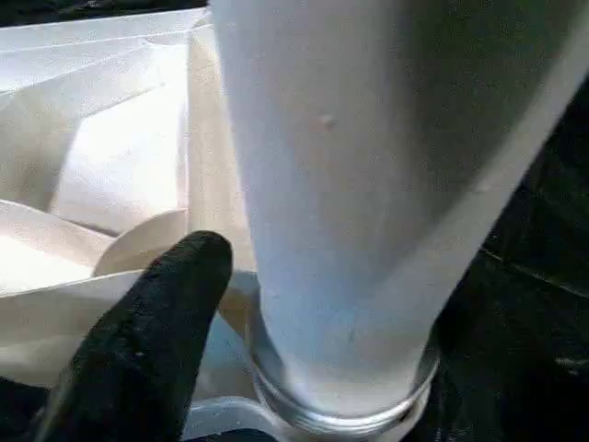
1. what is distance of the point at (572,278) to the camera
about 128 mm
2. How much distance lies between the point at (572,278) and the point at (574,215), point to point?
about 33 mm
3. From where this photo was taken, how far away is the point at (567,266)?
about 132 mm
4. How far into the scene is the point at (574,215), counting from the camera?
about 147 mm
